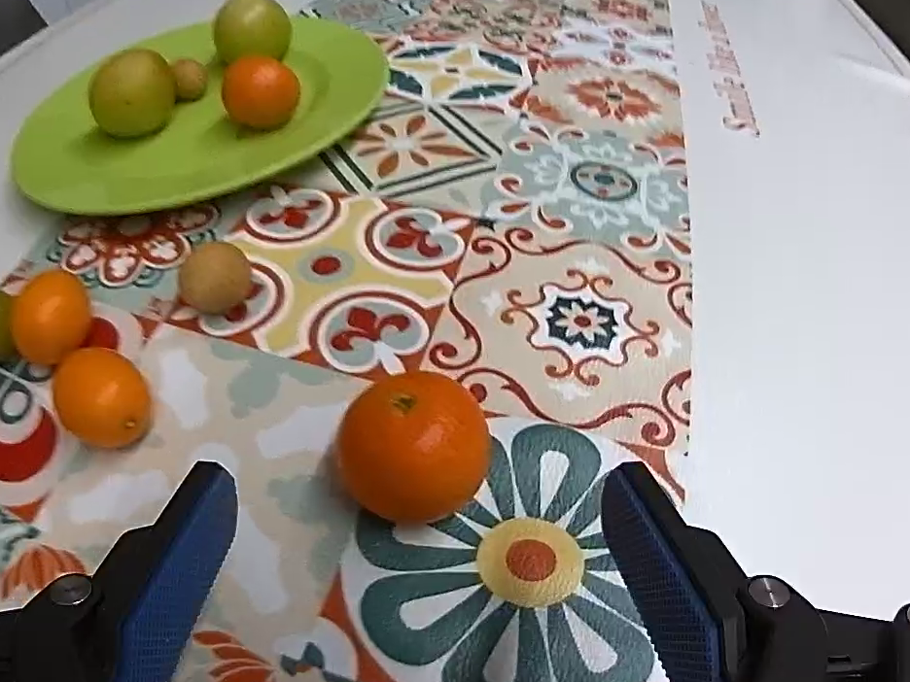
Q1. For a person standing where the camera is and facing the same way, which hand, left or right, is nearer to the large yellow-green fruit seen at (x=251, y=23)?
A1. Left

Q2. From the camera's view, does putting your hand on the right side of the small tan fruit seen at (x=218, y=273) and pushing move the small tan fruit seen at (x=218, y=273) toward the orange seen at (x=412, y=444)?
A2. No

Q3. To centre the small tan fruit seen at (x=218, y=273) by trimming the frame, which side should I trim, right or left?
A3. Right

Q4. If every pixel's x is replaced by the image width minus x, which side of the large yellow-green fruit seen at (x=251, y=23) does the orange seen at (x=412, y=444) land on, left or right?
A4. Left

